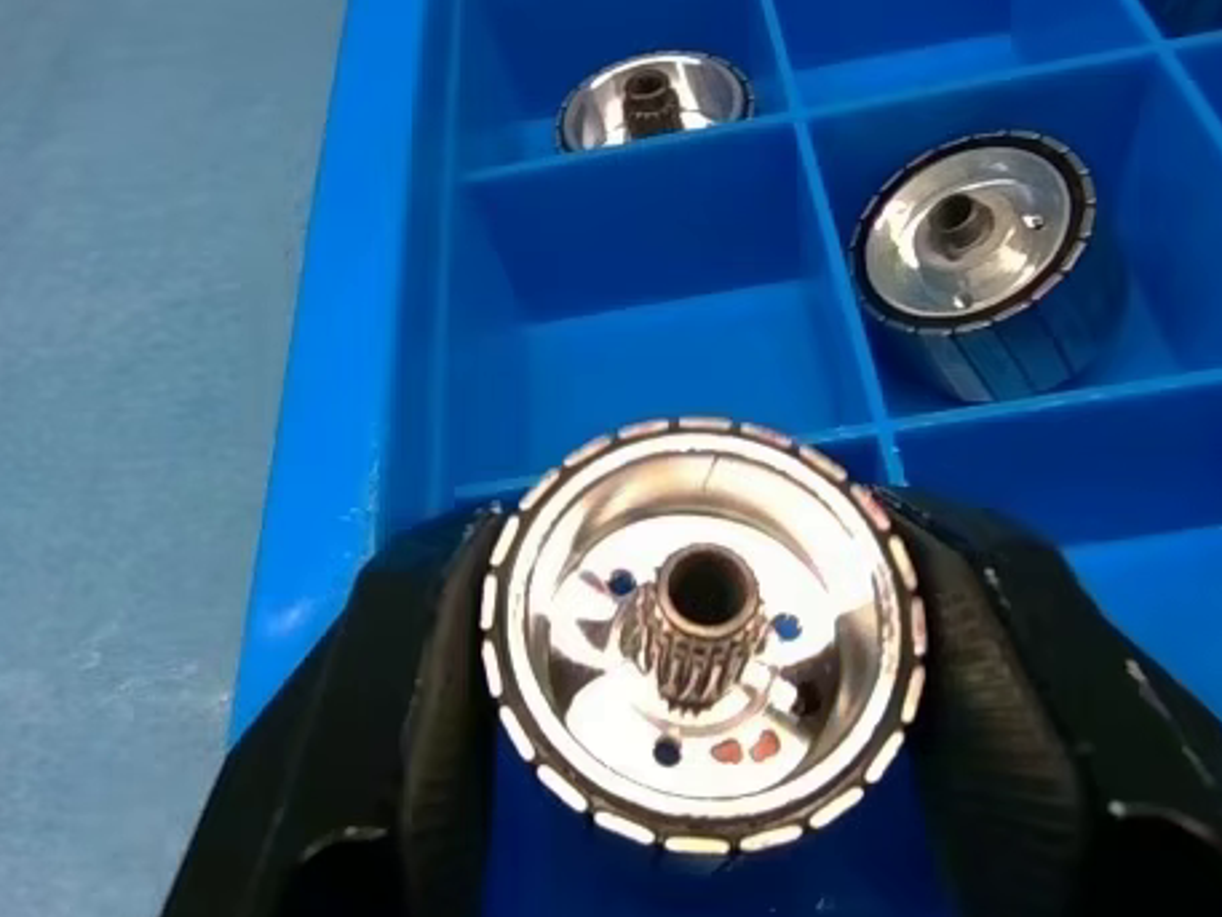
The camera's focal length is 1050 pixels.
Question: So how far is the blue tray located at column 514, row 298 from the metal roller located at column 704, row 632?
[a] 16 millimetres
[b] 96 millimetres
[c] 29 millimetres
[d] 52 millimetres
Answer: [b] 96 millimetres

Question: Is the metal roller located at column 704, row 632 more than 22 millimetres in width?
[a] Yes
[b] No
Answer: [a] Yes

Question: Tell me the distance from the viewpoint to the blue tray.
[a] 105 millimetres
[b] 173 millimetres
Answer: [b] 173 millimetres

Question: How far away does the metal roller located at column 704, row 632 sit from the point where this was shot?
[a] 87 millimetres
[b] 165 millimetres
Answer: [a] 87 millimetres

